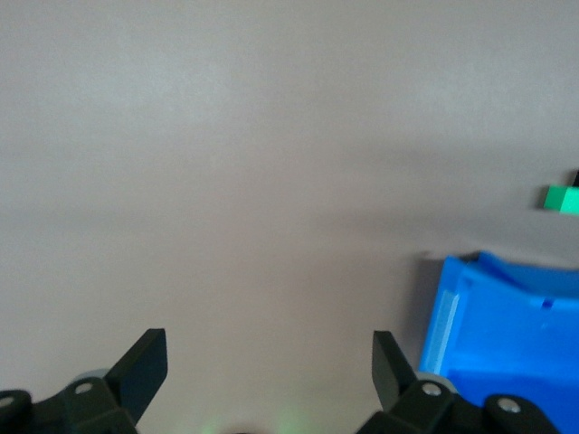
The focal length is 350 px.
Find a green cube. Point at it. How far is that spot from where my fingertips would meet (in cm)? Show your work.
Where the fingertips would meet: at (270, 353), depth ≈ 16.4 cm
Green cube: at (562, 199), depth ≈ 49.3 cm
Ahead = object depth - fingertip depth = 49.3 - 16.4 = 32.9 cm
Right of the fingertips ≈ 39.3 cm
Down from the fingertips ≈ -9.3 cm
Straight-line distance = √(ahead² + right² + down²) = √(32.9² + 39.3² + (-9.3)²) = 52.1 cm
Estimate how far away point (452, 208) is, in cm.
52.4
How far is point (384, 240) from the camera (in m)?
0.54
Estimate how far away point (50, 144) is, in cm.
50.2
